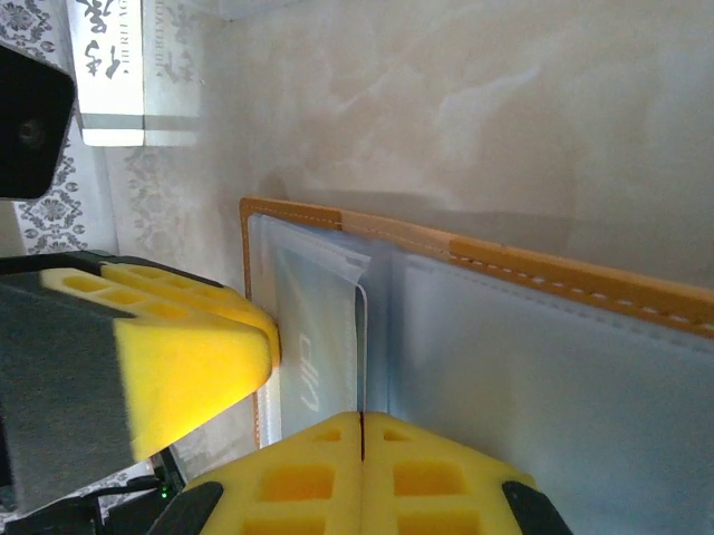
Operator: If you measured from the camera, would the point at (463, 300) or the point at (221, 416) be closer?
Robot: The point at (463, 300).
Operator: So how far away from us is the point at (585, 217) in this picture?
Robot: About 6.4 cm.
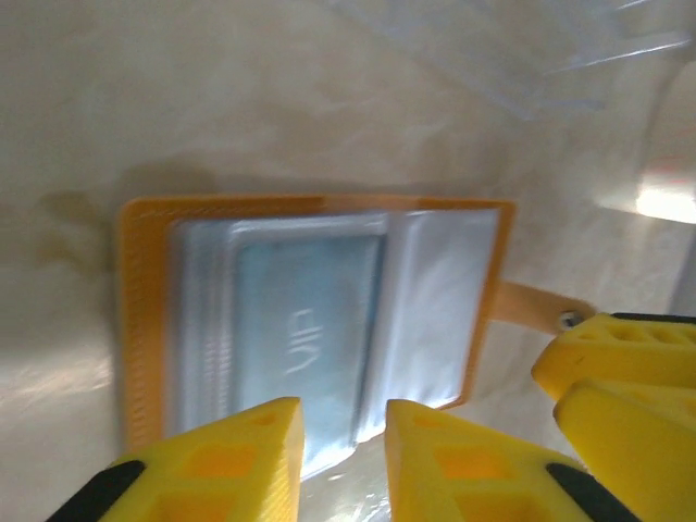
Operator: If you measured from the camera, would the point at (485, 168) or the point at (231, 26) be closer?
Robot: The point at (231, 26).
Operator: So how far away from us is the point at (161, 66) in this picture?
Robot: About 9.7 cm.
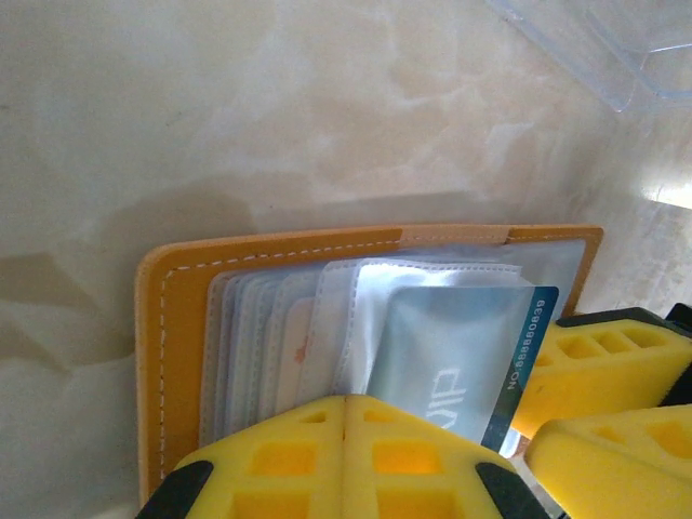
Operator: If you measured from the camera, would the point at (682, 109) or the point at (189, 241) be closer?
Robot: The point at (189, 241).
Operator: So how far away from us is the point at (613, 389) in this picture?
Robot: About 13.0 cm.
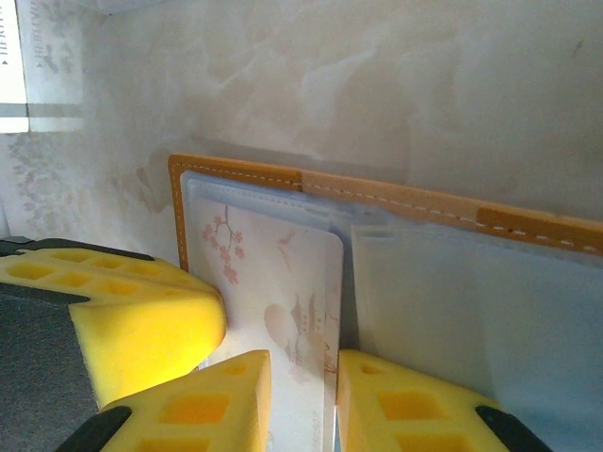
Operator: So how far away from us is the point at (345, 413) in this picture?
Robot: About 8.0 cm.
